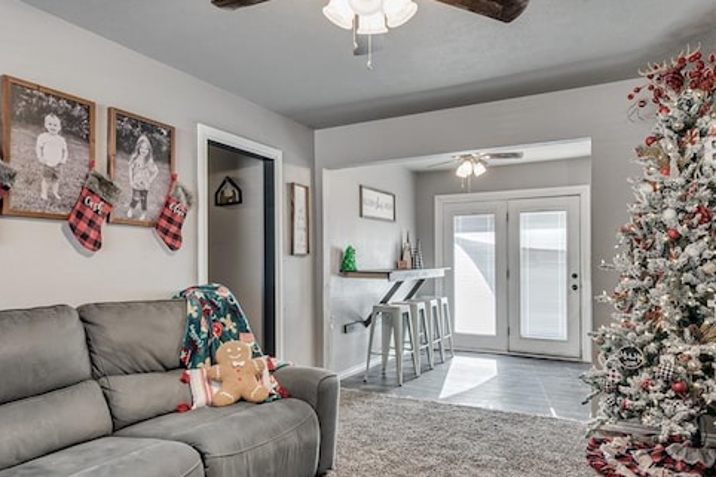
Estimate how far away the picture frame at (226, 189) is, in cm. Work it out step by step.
Endpoints: (228, 176), (228, 206)
Actual size ≈ 27.9 cm
Size in the image = 206 − 176 = 30 px
Focal length ≈ 500 px
Distance from the camera = focal length × actual size / size in the image = 500 × 27.9 / 30 = 465.0 cm
